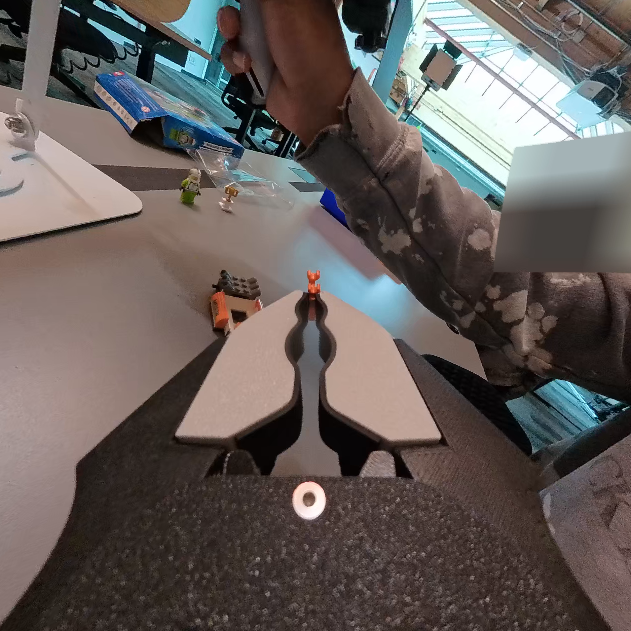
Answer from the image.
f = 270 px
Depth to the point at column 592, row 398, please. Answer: approximately 3643 millimeters
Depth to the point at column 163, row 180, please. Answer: approximately 357 millimeters
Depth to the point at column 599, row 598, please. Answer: approximately 199 millimeters
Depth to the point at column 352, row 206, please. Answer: approximately 234 millimeters
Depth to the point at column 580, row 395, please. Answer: approximately 3652 millimeters
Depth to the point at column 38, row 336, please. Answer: approximately 153 millimeters
